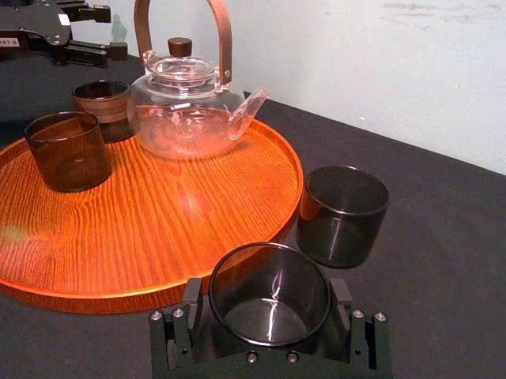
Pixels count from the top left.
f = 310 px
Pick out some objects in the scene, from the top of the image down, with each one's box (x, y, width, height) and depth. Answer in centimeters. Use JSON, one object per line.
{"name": "glass teapot", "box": [128, 0, 141, 159], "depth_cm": 33.2}
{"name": "round wooden tray", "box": [0, 120, 303, 193], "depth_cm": 26.3}

